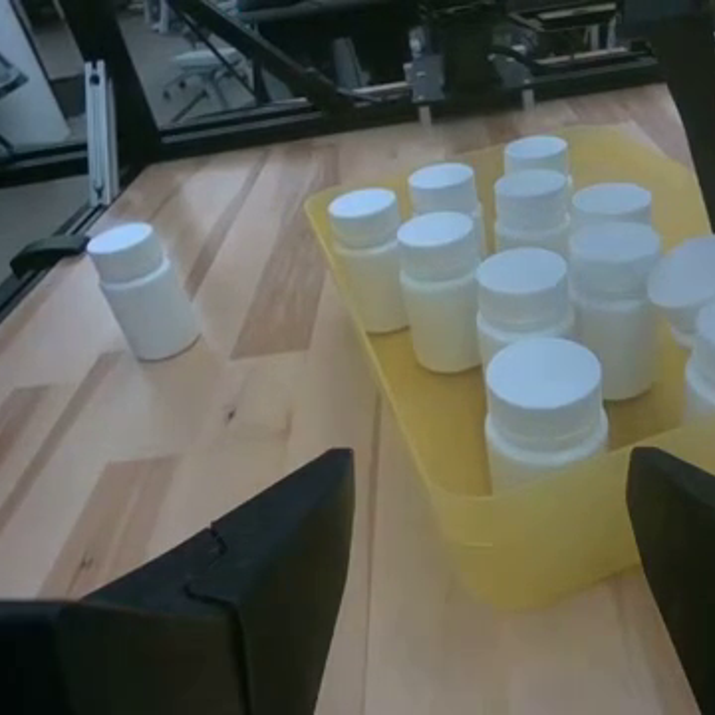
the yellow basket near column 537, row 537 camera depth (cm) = 19
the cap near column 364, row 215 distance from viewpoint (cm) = 32
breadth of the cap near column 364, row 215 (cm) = 3
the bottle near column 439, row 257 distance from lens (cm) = 29
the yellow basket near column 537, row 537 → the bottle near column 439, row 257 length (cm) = 14
